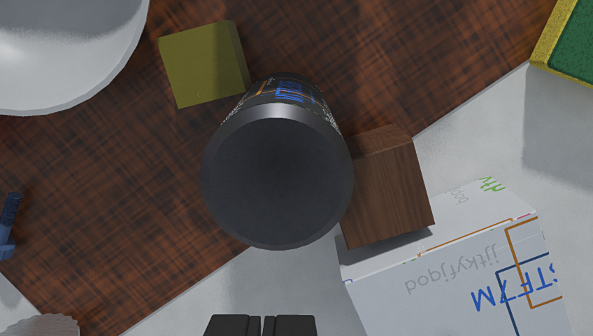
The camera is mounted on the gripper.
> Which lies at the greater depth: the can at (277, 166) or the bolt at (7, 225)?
The bolt.
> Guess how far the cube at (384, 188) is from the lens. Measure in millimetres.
Around 248 millimetres.
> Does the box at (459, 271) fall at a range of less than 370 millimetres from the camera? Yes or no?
Yes.
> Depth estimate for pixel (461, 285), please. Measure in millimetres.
Around 251 millimetres.
